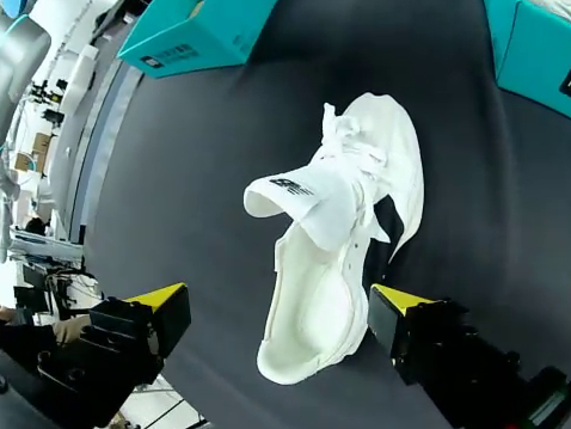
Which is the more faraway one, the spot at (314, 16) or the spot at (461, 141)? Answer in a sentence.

The more distant is the spot at (314, 16).

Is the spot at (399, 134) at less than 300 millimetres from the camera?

Yes

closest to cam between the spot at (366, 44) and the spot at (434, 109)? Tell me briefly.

The spot at (434, 109), I think.

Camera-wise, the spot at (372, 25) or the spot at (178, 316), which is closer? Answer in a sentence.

It looks like the spot at (178, 316) is nearer.

